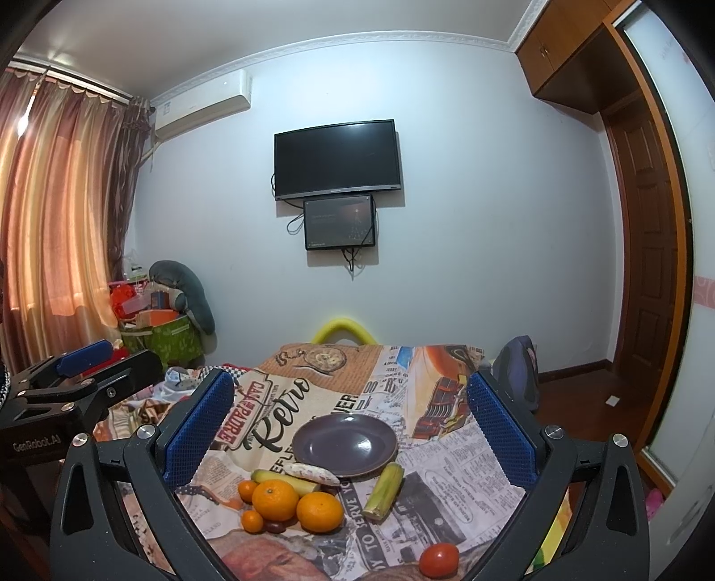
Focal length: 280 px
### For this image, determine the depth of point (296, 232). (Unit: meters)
1.60

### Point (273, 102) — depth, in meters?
1.48

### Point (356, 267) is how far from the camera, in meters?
1.59

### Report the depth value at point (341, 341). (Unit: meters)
1.64

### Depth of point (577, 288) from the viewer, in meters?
1.43

